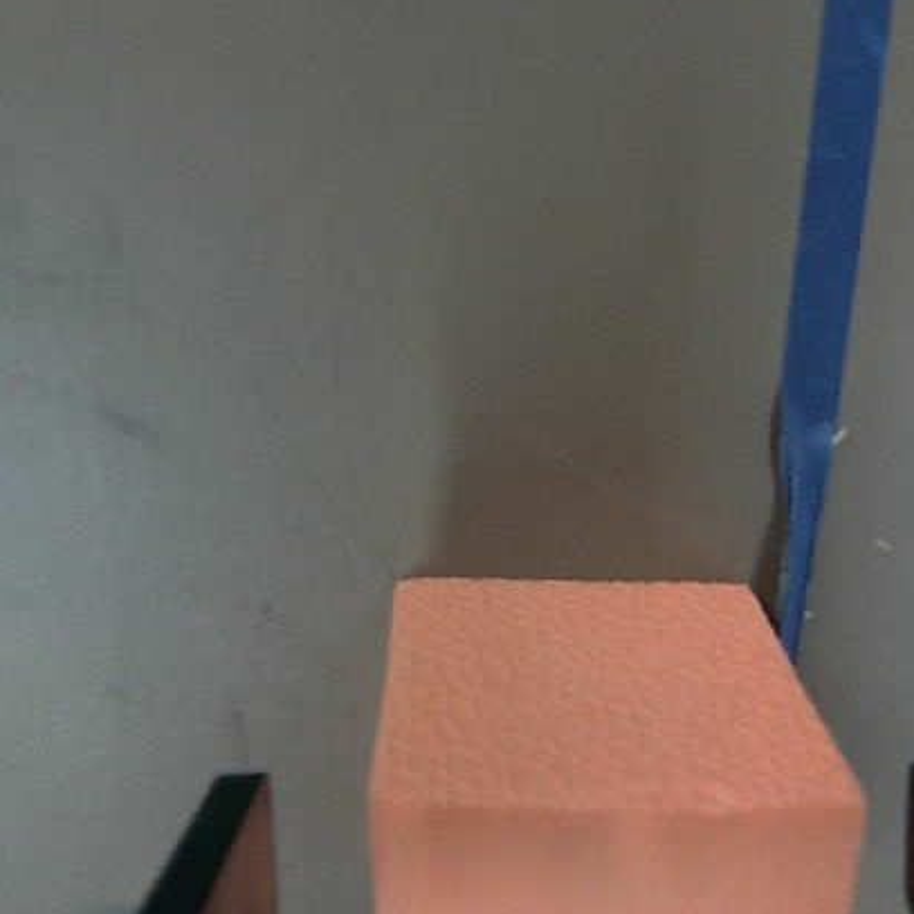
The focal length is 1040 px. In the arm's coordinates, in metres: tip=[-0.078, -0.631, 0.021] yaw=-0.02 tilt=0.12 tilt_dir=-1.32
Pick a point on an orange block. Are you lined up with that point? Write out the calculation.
Orange block: at (607, 771)
Spot straight below the gripper: (569, 715)
Gap right in the picture ≈ 0.001 m
Gap up in the picture ≈ 0.021 m (as if seen from straight overhead; perspective puts the point's pixel below the landing spot)
Picture right, in the arm's axes = (cos(yaw), sin(yaw)) = (cos(-0.02), sin(-0.02)) = (1.000, -0.020)
Picture up, in the arm's axes = (-sin(yaw), cos(yaw)) = (0.020, 1.000)
Move = gap right × picture right + gap up × picture up = 0.001 × (1.000, -0.020) + 0.021 × (0.020, 1.000) = (0.001, 0.021) m
New position = tip + move = (-0.078, -0.631) + (0.001, 0.021) = (-0.077, -0.610) m
Length of the move = √(0.001² + 0.021²) = 0.021 m
Lined up (within 0.02 m)? 0.021 ≥ 0.02, so no
